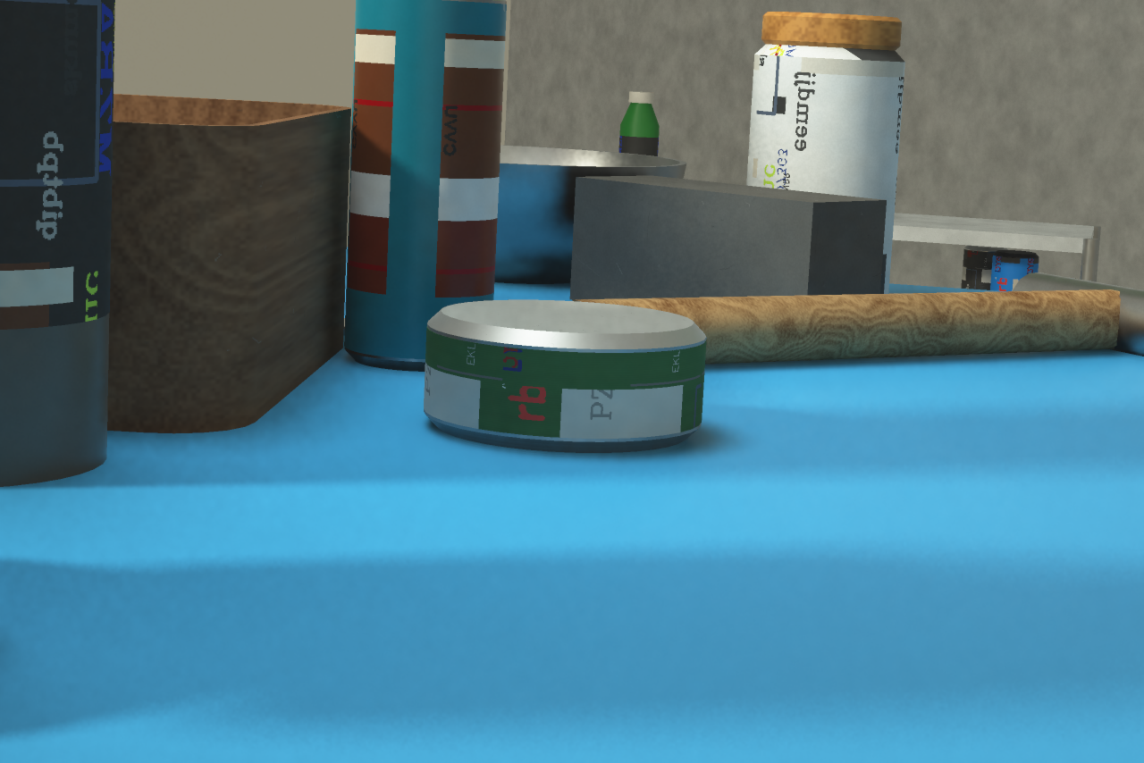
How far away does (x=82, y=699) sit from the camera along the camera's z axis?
0.390 meters

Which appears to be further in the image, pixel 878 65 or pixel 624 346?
pixel 878 65

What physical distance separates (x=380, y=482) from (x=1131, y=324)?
42.8cm

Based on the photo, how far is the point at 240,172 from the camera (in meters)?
0.642

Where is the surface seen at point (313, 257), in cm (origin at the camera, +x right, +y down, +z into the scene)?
(-8.8, -4.2, 75.2)

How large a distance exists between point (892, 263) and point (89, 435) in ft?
13.697

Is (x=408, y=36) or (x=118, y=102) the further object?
(x=118, y=102)

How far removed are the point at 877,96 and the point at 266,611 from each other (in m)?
0.614

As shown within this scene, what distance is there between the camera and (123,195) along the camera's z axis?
63.1cm

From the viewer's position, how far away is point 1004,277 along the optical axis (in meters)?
2.578

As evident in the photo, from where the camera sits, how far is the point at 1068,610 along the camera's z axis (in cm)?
48.7

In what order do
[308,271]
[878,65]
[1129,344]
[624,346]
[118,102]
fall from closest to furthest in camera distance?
[624,346] → [308,271] → [118,102] → [1129,344] → [878,65]

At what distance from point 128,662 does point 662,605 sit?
11.9 cm

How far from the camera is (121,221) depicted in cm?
63.2

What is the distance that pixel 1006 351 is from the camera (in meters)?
0.896

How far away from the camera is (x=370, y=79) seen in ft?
2.523

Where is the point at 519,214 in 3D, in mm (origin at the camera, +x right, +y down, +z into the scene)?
(-24, -77, 1024)

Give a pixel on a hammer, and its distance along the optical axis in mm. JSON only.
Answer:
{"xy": [914, 322], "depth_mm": 861}

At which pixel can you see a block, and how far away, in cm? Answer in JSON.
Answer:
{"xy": [720, 240], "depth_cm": 95.2}
